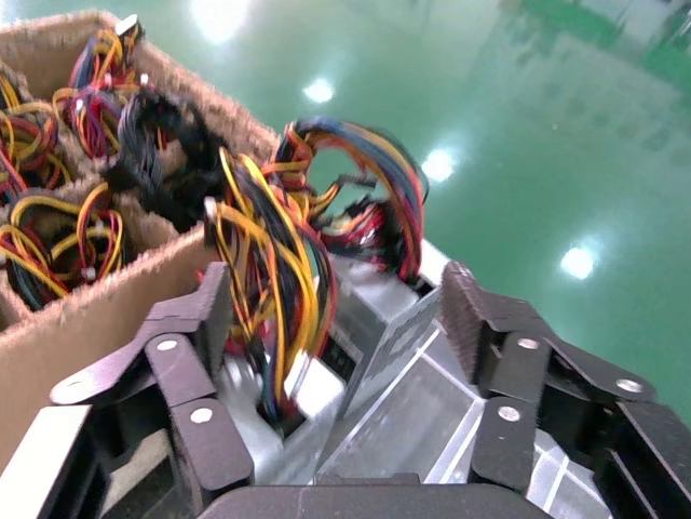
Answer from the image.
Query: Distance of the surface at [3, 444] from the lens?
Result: About 22.9 cm.
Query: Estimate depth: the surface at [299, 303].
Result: About 20.2 cm.
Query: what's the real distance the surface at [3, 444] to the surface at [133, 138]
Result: About 19.4 cm.
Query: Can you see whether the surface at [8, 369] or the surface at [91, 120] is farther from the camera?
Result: The surface at [91, 120].
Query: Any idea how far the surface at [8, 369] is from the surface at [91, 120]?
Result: About 18.9 cm.
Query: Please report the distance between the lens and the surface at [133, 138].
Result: About 29.8 cm.
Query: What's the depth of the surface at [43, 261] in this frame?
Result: About 26.8 cm.
